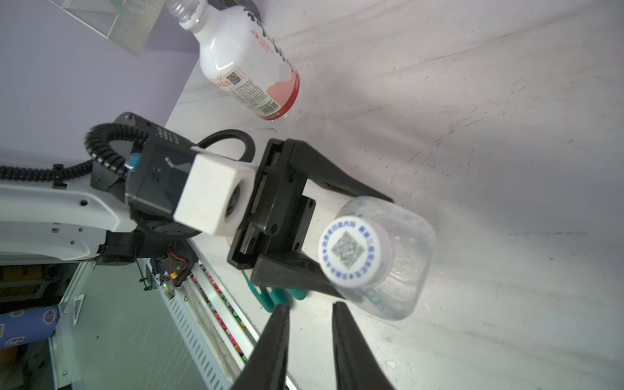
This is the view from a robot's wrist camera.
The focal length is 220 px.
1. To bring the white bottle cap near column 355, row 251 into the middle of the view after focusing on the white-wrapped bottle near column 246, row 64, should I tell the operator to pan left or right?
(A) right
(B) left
(A) right
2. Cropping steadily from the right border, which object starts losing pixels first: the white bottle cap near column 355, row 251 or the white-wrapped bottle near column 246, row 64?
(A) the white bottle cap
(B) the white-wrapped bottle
(A) the white bottle cap
